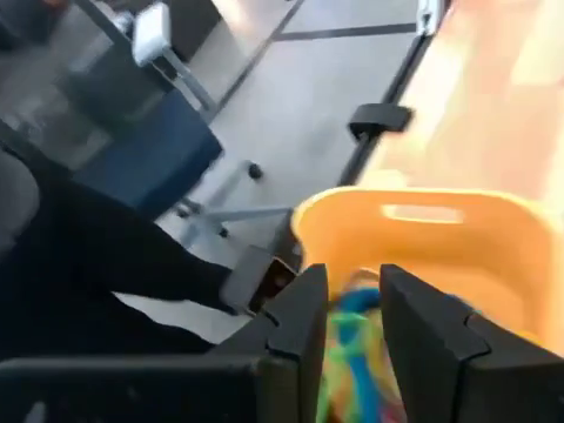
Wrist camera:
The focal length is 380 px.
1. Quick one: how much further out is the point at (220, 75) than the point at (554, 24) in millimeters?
2018 millimeters.
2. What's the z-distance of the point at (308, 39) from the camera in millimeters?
2054 millimeters.
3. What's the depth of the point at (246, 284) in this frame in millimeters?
261 millimeters.
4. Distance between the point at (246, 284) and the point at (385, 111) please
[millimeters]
206 millimeters.
